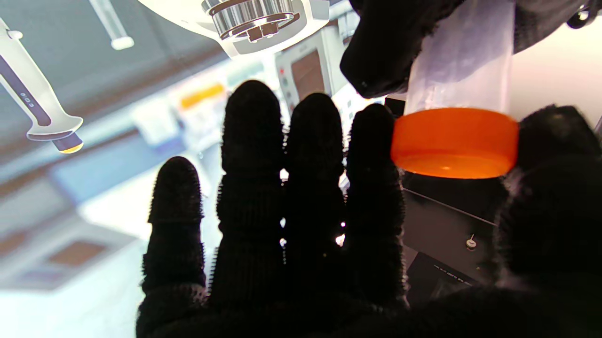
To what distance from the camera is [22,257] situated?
45.3cm

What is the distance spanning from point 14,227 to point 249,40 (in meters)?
0.625

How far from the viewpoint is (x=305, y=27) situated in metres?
0.854

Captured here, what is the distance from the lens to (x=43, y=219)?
1.517 feet

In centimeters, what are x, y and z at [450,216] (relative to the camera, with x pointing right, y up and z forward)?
(174.0, -53.3, 294.0)

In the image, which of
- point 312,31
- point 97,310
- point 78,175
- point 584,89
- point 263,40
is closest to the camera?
point 78,175

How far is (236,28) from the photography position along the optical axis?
2.111ft

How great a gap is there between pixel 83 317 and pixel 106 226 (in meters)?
0.211

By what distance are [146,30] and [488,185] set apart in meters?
3.597

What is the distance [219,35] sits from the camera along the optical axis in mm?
612

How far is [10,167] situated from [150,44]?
1.049 ft

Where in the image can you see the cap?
(454,141)

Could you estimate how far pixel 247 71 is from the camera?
2.284 ft

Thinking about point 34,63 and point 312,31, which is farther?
point 312,31

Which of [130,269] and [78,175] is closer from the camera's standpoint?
[78,175]

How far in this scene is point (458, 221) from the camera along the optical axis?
9.549ft

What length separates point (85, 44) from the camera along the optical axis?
44.0 cm

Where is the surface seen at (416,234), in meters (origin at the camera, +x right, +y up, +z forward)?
(1.338, -0.731, 2.916)
